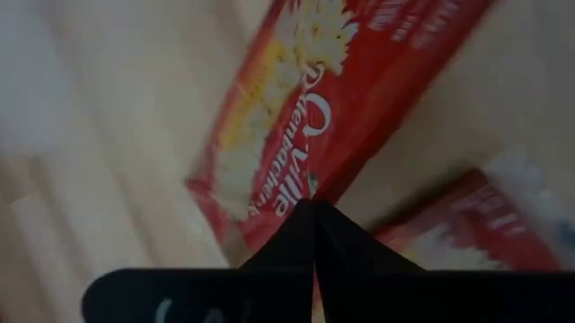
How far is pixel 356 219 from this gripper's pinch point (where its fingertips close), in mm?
70

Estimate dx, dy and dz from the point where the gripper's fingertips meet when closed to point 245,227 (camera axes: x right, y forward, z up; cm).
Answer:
(-3.3, 3.9, -1.3)

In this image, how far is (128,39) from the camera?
197 mm

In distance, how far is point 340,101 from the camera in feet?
0.358

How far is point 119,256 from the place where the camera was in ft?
0.753

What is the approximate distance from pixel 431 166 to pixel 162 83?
175 mm

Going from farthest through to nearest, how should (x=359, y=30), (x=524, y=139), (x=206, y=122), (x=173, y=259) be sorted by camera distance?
(x=173, y=259), (x=206, y=122), (x=524, y=139), (x=359, y=30)

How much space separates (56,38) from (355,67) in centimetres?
23.4

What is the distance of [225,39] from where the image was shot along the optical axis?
0.582 feet

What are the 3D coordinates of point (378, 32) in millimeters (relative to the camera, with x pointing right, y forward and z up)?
(31, 100, 46)

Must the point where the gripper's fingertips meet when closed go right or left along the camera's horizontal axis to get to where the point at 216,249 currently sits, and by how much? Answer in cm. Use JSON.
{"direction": "left", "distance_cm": 6.2}

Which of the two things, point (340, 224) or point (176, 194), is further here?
point (176, 194)

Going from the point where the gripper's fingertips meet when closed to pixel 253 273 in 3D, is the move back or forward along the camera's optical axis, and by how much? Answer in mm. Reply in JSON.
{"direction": "back", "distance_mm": 74}

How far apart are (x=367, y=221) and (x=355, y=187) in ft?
0.070

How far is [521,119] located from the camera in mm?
141

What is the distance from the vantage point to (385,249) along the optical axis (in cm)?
6.8

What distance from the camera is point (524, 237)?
14.4 centimetres

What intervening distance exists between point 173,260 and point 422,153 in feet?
0.607

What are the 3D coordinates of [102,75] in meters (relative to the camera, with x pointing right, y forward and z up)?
(-0.135, 0.207, 0.064)

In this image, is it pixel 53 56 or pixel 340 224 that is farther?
pixel 53 56

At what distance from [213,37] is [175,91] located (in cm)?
4.3

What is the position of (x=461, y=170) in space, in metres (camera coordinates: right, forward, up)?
(0.090, 0.152, -0.003)

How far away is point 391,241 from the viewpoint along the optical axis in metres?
0.160

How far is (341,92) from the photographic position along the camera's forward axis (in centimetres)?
10.9

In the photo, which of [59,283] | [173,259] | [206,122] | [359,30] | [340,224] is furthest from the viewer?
[59,283]

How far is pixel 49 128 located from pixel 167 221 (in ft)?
0.413

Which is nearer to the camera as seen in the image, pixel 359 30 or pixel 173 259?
pixel 359 30
